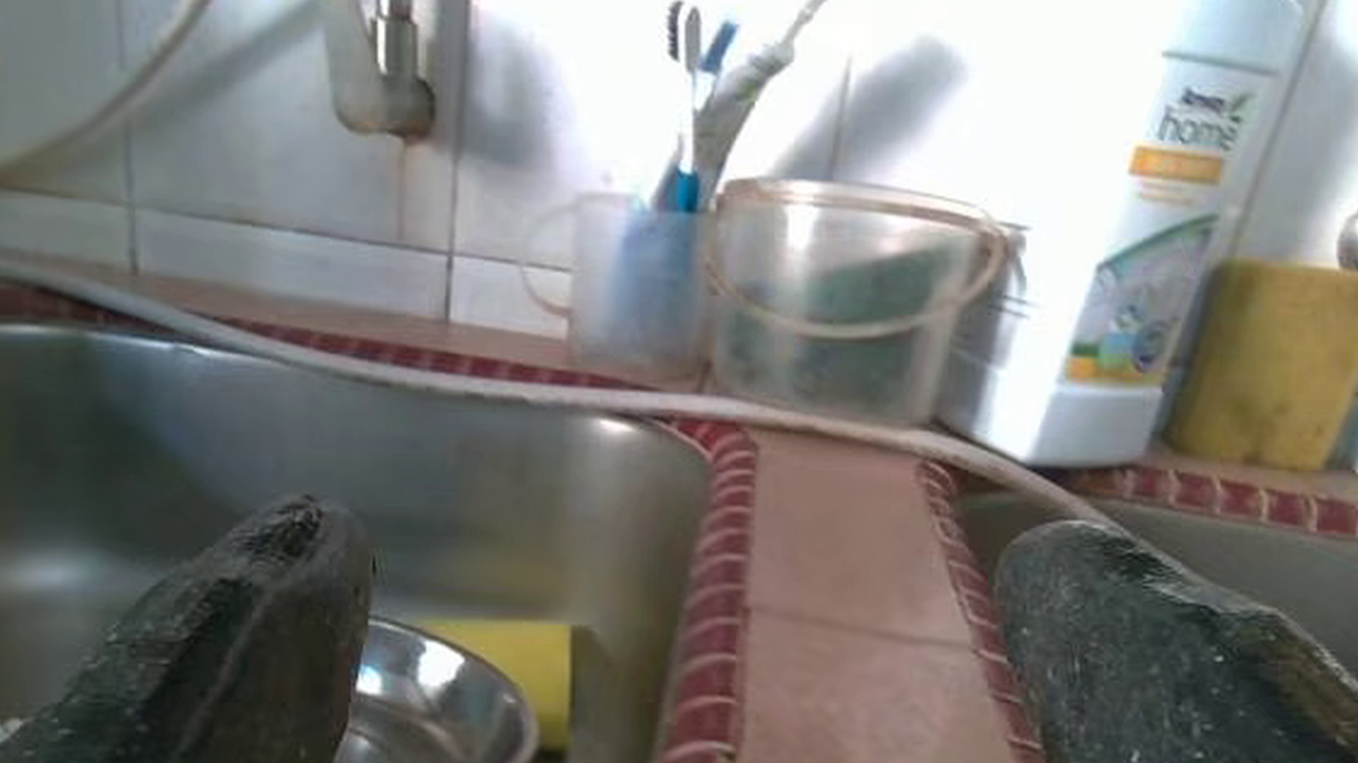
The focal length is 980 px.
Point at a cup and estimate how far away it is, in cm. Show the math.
Location: (635, 316)
Edge pixels: (614, 194), (614, 371)
Apparent span = 371 - 194 = 177 px
Actual span ≈ 8.2 cm
Distance from the camera = focal length × actual span / apparent span = 980 × 8.2 / 177 = 45.4 cm
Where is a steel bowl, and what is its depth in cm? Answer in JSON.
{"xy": [441, 727], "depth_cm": 36.2}
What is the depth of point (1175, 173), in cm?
37.2
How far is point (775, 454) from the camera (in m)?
0.396
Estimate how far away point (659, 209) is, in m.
0.440
